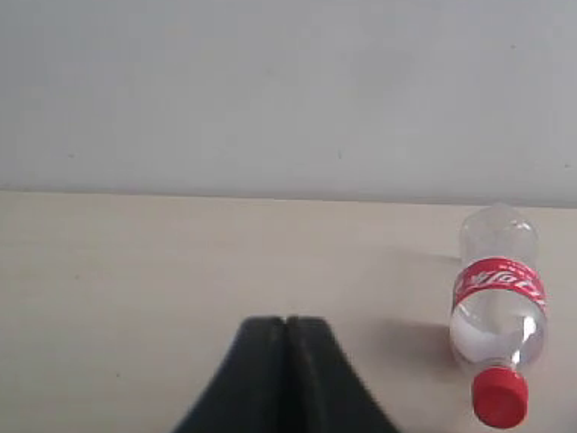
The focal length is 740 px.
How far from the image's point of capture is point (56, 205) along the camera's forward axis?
676mm

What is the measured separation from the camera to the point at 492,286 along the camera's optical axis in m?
0.499

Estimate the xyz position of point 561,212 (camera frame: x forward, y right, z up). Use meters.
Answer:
(0.788, 0.286, 0.004)

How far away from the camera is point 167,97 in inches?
27.20

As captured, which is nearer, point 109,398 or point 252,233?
point 109,398

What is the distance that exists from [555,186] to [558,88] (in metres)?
0.114

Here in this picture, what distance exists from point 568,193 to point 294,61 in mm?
341

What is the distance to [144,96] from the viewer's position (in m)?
0.687

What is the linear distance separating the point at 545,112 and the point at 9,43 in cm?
51.9

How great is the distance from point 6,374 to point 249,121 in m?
0.341

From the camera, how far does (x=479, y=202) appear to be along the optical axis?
31.48 inches

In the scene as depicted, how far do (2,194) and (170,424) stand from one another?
13.66 inches

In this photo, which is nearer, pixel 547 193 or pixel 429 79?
pixel 429 79

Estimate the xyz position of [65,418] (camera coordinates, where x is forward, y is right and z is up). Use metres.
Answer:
(0.434, -0.127, -0.115)

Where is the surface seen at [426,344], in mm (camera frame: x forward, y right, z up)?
(538, 98, -91)

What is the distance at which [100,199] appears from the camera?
0.699 m

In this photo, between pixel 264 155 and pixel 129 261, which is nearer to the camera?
pixel 129 261

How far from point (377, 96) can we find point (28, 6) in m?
0.329

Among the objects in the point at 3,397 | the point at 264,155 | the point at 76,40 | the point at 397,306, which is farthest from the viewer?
the point at 264,155

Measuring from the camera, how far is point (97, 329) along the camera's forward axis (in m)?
0.512

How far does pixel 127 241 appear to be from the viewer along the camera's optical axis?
0.628 meters

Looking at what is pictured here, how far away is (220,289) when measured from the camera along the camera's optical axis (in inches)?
22.59

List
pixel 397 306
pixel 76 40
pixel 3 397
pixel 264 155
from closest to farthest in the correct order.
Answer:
pixel 3 397 < pixel 397 306 < pixel 76 40 < pixel 264 155
